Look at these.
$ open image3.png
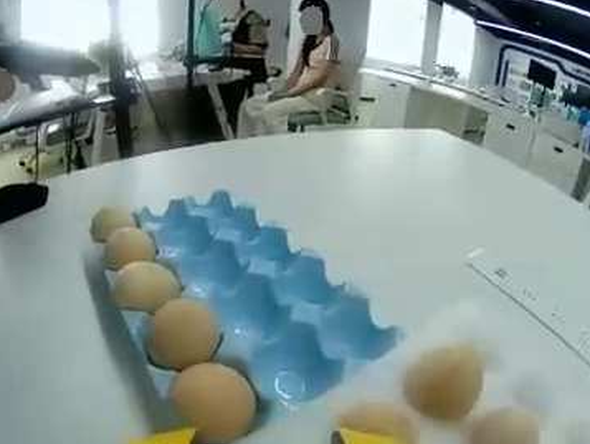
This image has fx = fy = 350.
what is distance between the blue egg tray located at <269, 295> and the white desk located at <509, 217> ~43 centimetres
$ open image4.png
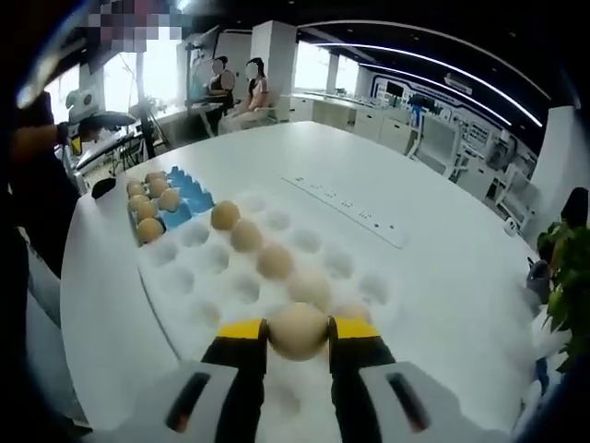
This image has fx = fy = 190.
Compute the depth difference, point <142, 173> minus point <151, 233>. ~21 centimetres
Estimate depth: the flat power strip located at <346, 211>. ~35 centimetres
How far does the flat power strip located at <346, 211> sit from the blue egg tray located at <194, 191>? ~29 centimetres
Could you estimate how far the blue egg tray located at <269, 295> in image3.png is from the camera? ~22 centimetres
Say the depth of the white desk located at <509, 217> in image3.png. ~46 centimetres
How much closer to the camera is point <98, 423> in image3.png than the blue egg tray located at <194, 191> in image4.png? 17 centimetres
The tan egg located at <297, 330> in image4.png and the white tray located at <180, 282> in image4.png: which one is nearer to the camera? the tan egg
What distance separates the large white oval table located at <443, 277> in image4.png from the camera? ~25 centimetres
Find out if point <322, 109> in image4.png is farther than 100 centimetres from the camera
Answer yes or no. yes
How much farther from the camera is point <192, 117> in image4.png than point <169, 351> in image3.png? 147 centimetres
